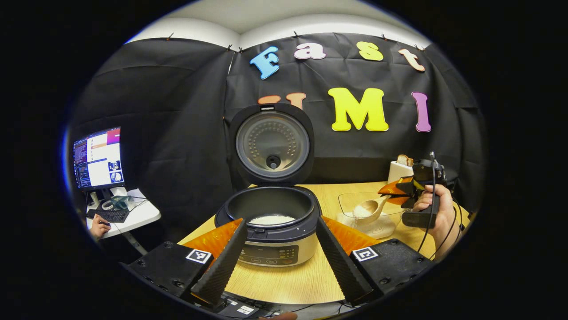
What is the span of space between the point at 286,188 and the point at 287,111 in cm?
21.1

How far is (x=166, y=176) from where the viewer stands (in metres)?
0.63

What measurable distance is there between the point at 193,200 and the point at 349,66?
4.486 feet

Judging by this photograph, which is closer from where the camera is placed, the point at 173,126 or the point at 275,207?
the point at 275,207

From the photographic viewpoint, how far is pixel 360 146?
26.35 inches

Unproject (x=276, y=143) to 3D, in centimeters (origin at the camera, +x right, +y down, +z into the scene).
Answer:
(-1.6, -5.0, 35.1)

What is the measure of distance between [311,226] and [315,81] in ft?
2.70

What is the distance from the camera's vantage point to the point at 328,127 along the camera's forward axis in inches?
27.89

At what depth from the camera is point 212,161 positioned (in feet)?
2.79

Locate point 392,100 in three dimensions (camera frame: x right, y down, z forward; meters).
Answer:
(0.604, -0.385, 0.533)

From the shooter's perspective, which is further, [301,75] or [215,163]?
[215,163]

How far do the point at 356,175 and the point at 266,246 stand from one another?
2.337 feet

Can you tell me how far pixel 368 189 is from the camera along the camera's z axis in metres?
0.62

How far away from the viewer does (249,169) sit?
0.37 metres

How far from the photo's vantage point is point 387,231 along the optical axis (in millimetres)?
246

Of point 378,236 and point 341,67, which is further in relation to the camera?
point 341,67

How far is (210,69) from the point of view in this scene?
2.350 feet

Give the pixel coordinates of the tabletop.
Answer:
[293,280]
